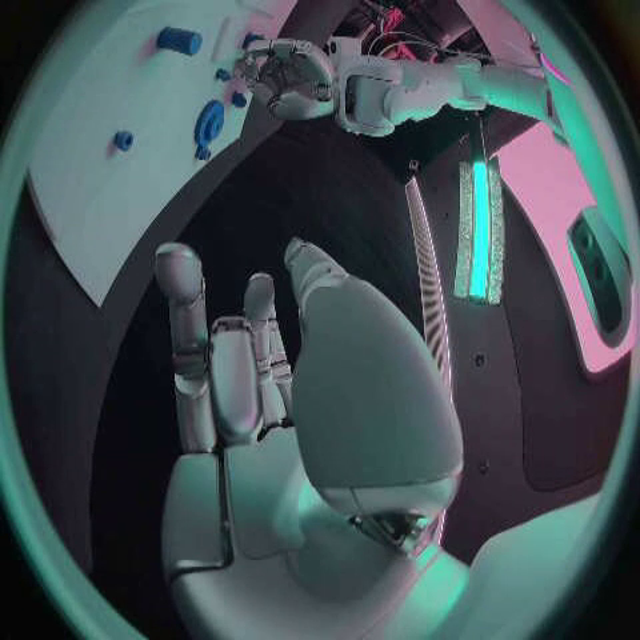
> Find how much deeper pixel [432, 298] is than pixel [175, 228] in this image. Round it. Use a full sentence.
Pixel [432, 298] is more remote from the camera than pixel [175, 228] by 1.2 m.
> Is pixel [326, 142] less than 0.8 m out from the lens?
no
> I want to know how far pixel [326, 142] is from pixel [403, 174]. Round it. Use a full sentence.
The actual distance between pixel [326, 142] and pixel [403, 174] is close to 1.7 m.
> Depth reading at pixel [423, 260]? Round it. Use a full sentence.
Pixel [423, 260] sits 1.7 m from the camera.
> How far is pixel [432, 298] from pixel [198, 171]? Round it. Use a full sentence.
In the real scene, pixel [432, 298] and pixel [198, 171] are separated by 1.8 m, point to point.
